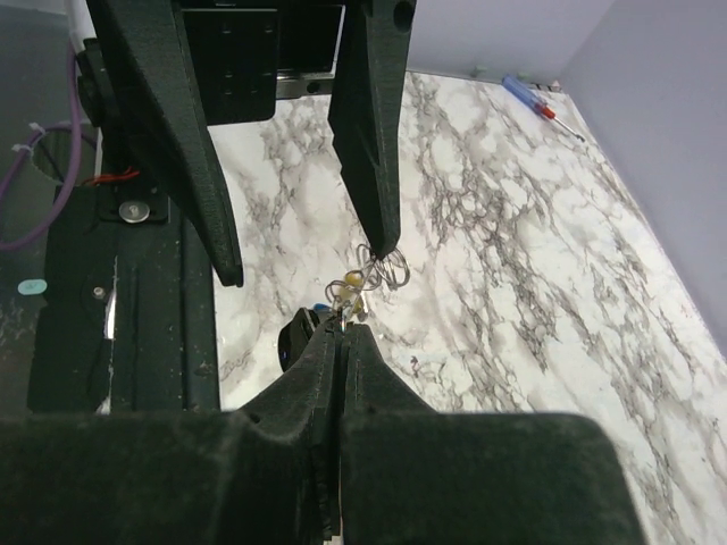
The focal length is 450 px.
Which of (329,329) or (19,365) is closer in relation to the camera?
(329,329)

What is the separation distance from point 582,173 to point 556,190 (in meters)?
0.090

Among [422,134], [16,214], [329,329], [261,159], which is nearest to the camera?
[329,329]

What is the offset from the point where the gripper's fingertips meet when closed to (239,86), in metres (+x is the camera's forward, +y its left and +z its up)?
(0.028, 0.045, 0.095)

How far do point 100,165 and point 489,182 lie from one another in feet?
1.735

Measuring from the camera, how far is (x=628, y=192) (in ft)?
2.606

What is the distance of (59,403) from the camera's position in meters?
0.378

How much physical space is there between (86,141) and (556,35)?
83.0cm

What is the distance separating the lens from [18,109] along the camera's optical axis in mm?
509

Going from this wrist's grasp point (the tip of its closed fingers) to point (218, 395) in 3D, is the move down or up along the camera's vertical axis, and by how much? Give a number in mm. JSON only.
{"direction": "down", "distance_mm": 95}

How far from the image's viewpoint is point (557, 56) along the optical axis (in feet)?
2.930

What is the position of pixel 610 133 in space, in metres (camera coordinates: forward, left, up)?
(0.835, -0.461, 0.270)

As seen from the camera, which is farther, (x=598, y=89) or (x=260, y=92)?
(x=598, y=89)

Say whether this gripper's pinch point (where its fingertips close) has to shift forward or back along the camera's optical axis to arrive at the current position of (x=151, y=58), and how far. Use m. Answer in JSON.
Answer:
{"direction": "back", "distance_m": 0.029}

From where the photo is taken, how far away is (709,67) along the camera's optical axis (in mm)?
670

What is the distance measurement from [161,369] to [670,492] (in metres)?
0.578

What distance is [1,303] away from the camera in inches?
15.87

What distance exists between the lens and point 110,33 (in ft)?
0.395

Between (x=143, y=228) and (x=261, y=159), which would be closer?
(x=143, y=228)

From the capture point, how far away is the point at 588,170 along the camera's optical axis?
2.579ft

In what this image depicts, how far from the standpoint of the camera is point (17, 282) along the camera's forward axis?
416 mm

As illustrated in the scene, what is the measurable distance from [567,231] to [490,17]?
41.6 cm

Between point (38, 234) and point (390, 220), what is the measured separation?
44.4 cm

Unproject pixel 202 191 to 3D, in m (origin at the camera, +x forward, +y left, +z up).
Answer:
(0.133, 0.049, 0.025)

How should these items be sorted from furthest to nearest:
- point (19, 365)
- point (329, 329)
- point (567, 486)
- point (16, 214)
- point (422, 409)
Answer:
point (16, 214), point (19, 365), point (329, 329), point (422, 409), point (567, 486)

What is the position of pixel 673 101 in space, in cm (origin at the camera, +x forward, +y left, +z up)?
(72.3, -50.3, 28.6)

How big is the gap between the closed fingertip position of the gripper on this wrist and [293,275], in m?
0.369
